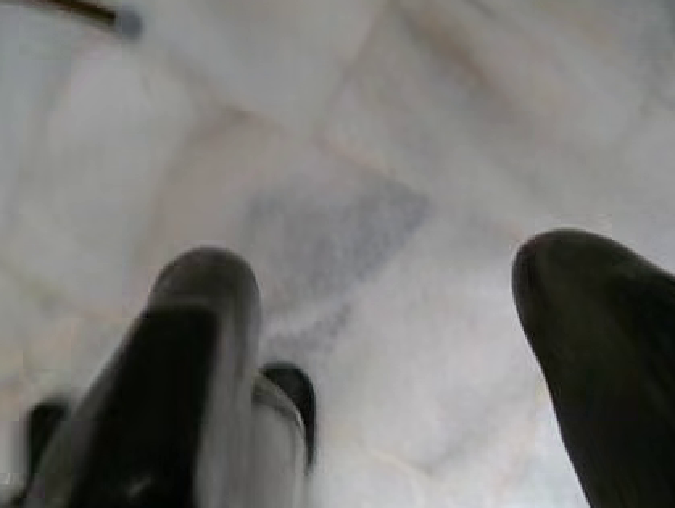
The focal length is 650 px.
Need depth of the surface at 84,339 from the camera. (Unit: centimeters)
65.3 centimeters.
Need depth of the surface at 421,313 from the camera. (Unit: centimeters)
64.1 centimeters.
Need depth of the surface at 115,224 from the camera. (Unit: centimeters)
66.7 centimeters.
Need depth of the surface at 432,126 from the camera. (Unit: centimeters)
66.5 centimeters.
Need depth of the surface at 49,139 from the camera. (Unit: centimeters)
68.5 centimeters.
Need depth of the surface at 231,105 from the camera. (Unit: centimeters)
67.7 centimeters.
